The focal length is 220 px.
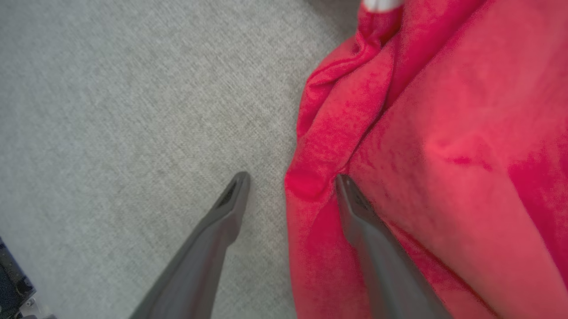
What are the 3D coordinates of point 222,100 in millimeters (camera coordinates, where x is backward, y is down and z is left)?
(-102, -28, 28)

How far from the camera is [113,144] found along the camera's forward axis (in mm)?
106

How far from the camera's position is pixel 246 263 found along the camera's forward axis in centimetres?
10.1

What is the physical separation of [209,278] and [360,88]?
0.080m

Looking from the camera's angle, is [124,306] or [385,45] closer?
[385,45]

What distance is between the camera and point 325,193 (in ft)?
0.317

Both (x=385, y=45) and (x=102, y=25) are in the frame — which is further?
(x=102, y=25)

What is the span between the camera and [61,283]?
11.0 centimetres

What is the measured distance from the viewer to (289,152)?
100 mm

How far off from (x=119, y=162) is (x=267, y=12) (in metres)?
0.102

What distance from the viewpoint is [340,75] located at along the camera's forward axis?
80 millimetres

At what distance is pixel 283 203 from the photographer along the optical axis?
100mm

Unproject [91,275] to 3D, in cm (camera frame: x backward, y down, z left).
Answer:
(-10.8, 6.1, 10.0)

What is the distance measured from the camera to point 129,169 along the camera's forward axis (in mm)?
105

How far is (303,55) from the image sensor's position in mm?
101

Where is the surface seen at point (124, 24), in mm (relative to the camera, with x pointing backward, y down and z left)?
(-105, -68, 80)

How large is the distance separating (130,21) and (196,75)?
0.150 ft

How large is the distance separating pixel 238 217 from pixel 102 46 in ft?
0.364

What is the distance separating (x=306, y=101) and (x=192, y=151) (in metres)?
0.058

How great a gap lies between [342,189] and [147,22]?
0.123 m
